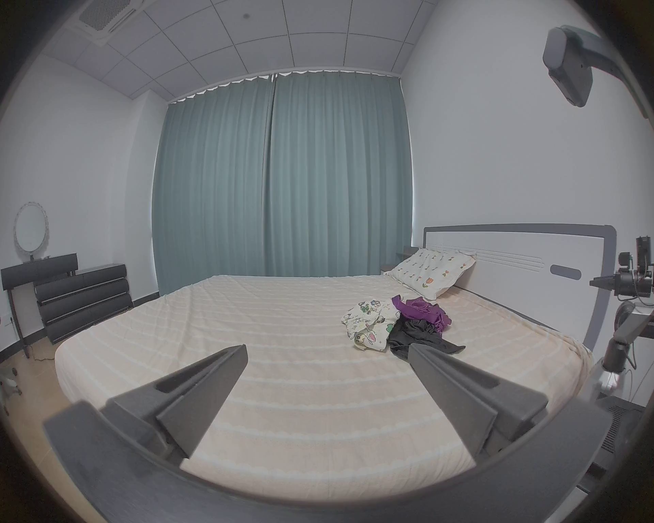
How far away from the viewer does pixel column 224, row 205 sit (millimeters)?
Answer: 1804
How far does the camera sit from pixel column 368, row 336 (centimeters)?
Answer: 53.8
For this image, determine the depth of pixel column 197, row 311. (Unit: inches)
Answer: 30.0
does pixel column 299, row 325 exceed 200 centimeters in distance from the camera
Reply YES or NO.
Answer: NO
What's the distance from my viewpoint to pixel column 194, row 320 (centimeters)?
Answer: 66.6
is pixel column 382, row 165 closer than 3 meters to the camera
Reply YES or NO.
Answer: YES
